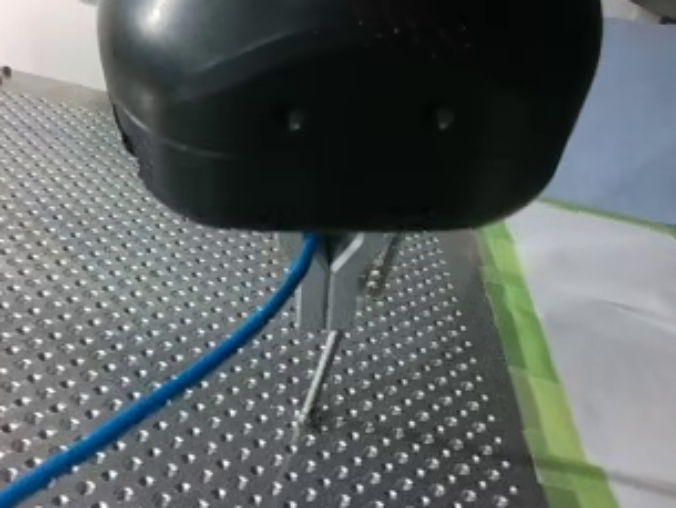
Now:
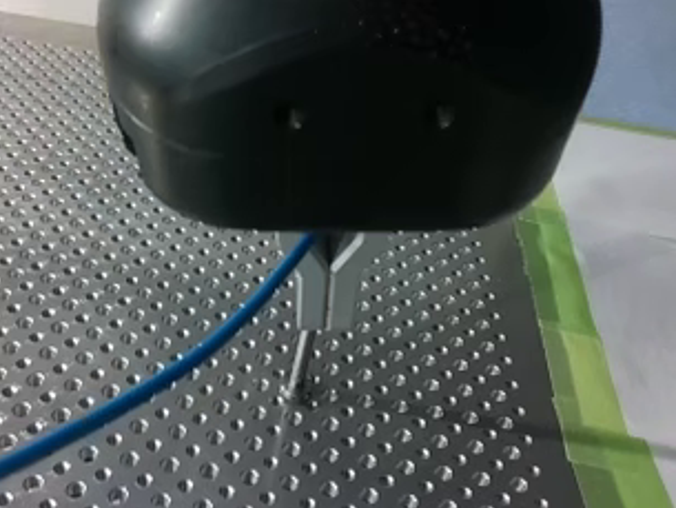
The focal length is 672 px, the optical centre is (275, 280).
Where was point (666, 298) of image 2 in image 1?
[613, 352]
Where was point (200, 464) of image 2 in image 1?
[228, 477]
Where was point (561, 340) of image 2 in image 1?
[528, 383]
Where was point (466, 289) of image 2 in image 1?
[446, 337]
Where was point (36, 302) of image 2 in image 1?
[73, 332]
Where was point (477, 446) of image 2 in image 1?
[463, 469]
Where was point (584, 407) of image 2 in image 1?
[549, 438]
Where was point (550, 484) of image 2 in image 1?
[525, 501]
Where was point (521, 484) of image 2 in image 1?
[501, 501]
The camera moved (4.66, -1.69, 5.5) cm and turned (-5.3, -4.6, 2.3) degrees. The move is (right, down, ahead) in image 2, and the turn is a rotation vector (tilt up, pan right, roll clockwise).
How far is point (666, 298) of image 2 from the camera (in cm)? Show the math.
Match in image 1: (613, 352)
Lens distortion: small
With the camera's turn undone = (613, 352) rotated by (5.3, 4.6, -2.3) degrees = (683, 276)
Parallax in y = 276 - 298 = -22 px
Pixels from centre = 276 - 280 = -4 px
Depth = (focal length * move down - pixels from centre * move ahead) / parallax = (672 * (-1.69) - (-4) * 5.5) / (-22) = (-1135.68 - (-22)) / (-22) = -1113.68 / (-22) = 50.6 cm
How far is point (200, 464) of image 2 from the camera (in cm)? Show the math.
Match in image 1: (228, 477)
Lens distortion: small
With the camera's turn undone = (228, 477) rotated by (5.3, 4.6, -2.3) degrees = (289, 411)
Parallax in x = 289 - 200 = 89 px
Pixels from centre = 289 - 275 = 14 px
Depth = (focal length * move right - pixels from centre * move ahead) / parallax = (672 * 4.66 - 14 * 5.5) / 89 = (3131.52 - 77) / 89 = 3054.52 / 89 = 34.3 cm
